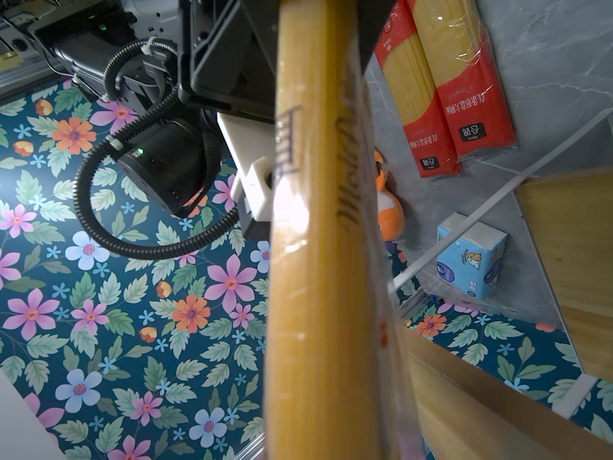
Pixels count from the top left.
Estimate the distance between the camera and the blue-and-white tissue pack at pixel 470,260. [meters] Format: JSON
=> {"answer_m": 0.445}
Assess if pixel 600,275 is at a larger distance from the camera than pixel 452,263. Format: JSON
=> {"answer": false}
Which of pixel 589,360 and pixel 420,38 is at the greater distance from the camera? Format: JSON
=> {"answer": "pixel 420,38"}
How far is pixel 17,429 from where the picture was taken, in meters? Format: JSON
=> {"answer_m": 0.592}
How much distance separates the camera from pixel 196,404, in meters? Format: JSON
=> {"answer_m": 0.666}
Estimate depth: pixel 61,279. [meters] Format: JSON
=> {"answer_m": 0.626}
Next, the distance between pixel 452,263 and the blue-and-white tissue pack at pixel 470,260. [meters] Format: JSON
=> {"answer_m": 0.048}
